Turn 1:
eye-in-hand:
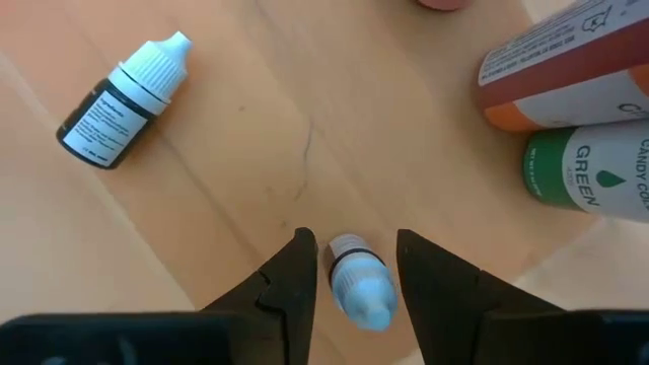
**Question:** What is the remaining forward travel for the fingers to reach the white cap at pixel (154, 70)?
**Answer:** 0.4 inches

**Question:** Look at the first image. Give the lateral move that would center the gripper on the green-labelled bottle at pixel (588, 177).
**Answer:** right by 2.7 inches

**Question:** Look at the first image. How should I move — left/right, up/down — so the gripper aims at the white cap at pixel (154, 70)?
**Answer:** left by 2.5 inches, then up by 2.1 inches

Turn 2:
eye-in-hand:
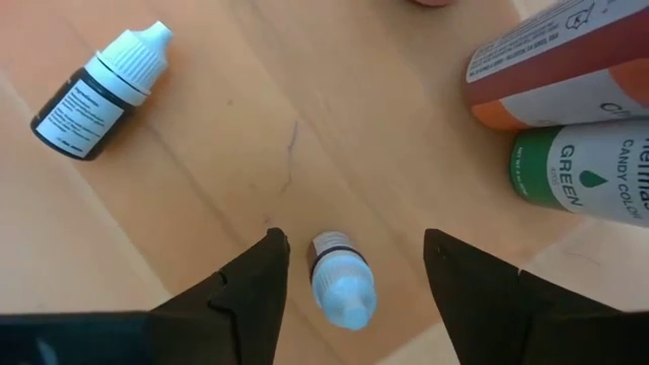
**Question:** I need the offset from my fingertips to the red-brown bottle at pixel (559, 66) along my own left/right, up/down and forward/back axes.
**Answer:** right by 1.9 inches, then up by 2.2 inches, then back by 0.3 inches

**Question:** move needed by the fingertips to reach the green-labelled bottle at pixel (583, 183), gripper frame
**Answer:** right by 2.5 inches, then up by 0.9 inches, then back by 0.3 inches

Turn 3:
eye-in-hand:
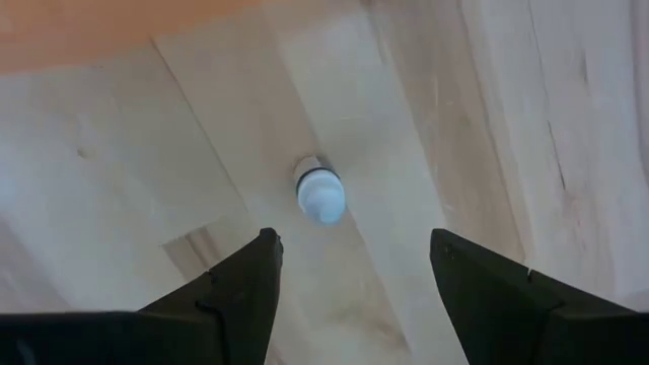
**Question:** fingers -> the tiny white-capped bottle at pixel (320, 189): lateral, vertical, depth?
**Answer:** left by 0.5 inches, then up by 0.3 inches, then forward by 1.1 inches

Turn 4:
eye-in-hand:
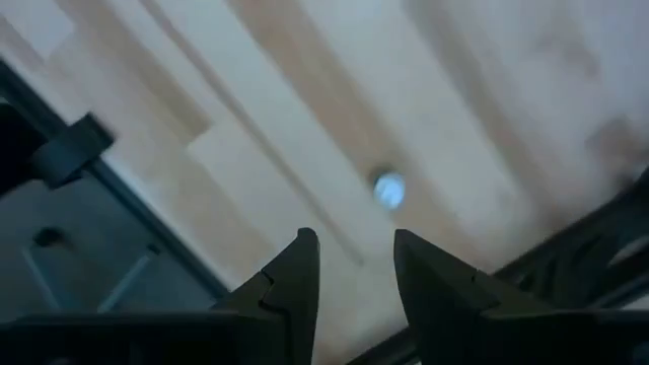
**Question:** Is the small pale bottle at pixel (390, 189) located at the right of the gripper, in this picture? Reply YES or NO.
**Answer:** YES

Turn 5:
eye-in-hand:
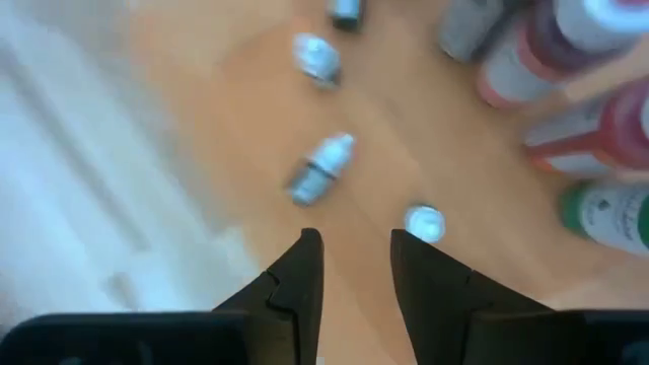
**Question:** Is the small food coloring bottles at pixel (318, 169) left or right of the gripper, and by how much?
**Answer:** left by 0.6 inches

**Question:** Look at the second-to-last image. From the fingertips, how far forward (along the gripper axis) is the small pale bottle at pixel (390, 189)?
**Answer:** 4.2 inches

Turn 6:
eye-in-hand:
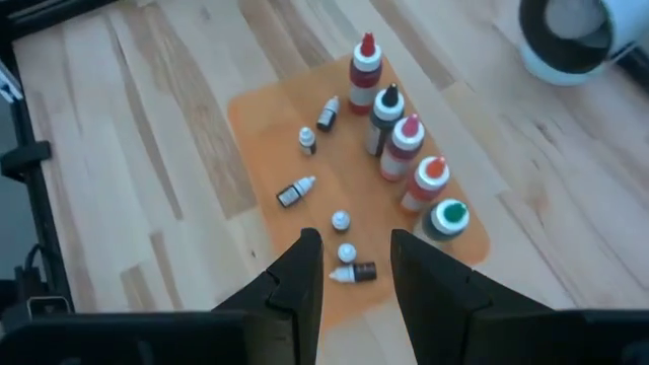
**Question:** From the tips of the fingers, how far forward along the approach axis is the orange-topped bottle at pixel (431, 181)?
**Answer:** 6.7 inches

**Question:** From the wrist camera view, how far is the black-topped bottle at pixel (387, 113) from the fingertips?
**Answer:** 8.8 inches

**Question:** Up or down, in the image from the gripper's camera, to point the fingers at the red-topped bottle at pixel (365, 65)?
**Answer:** up

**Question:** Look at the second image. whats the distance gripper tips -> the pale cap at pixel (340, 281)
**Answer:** 0.9 inches

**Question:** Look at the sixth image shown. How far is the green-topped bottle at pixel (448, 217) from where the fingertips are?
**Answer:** 7.5 inches

